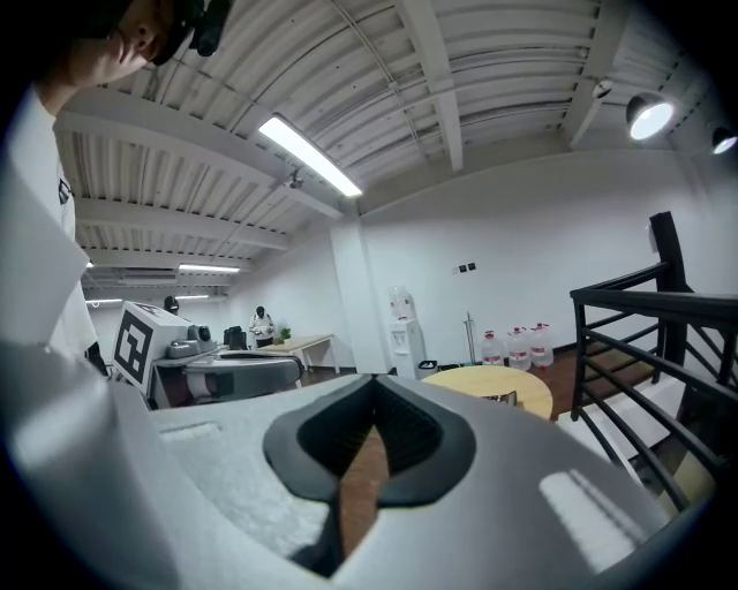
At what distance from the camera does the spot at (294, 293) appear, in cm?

340

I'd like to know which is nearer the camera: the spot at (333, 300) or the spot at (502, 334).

spot at (502, 334)

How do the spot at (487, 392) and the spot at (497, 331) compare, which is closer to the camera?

spot at (487, 392)

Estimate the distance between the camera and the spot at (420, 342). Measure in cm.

225

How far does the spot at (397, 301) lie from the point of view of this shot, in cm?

223

